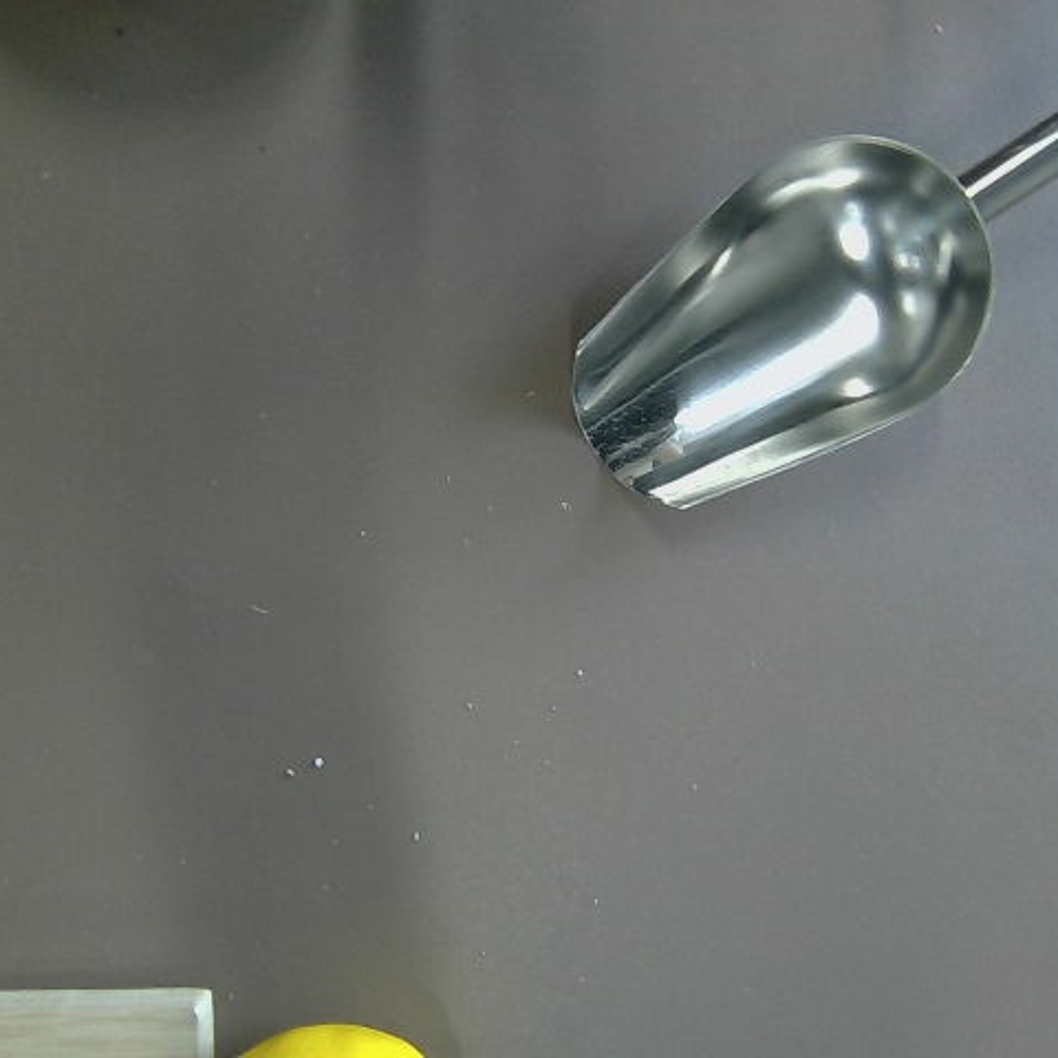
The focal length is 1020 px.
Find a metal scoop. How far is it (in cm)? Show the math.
Location: (827, 298)
Opposite edges: (825, 141), (982, 332)
Span in pixels = √((982 − 825)² + (332 − 141)²) = 247 px
Actual span ≈ 8.3 cm
Distance = focal length × actual span ÷ span in pixels = 1020 × 8.3 ÷ 247 = 34.3 cm
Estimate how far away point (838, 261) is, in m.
0.353
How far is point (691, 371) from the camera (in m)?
0.359
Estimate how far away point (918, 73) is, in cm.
37.8
